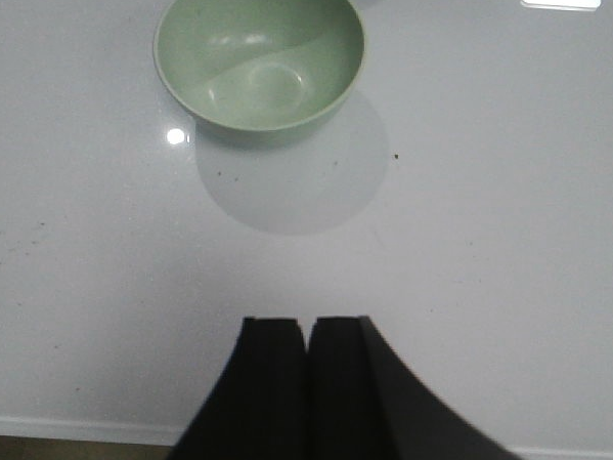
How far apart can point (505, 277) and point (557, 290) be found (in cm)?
3.3

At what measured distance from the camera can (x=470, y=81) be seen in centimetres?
38.2

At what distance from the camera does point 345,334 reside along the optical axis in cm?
10.7

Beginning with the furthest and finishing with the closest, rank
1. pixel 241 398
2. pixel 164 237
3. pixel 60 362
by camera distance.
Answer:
pixel 164 237, pixel 60 362, pixel 241 398

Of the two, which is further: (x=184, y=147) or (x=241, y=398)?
(x=184, y=147)

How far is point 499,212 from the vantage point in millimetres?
343

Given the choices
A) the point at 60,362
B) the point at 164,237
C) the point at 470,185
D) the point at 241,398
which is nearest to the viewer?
the point at 241,398

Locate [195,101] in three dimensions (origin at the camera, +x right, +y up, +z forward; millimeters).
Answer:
(-79, 91, 358)

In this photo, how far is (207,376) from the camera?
0.297 m

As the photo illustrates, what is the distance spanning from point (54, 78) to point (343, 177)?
22.4cm

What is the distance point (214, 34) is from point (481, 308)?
26.6 centimetres

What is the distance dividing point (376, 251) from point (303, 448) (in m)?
0.260

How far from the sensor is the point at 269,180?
34.5cm

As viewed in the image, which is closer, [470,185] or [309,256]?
[309,256]

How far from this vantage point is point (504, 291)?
0.323 metres

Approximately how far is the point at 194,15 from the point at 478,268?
0.832 ft

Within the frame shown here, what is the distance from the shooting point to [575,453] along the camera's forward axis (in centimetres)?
28.9

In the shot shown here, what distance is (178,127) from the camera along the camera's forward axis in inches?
14.05

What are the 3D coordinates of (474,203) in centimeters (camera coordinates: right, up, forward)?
(11.4, 1.8, 34.4)

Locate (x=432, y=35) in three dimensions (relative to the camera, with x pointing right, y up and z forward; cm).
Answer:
(9.9, 15.3, 39.7)

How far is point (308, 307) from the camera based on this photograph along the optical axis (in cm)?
31.4

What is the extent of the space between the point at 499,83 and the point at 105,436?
355mm

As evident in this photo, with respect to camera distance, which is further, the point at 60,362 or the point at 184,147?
the point at 184,147
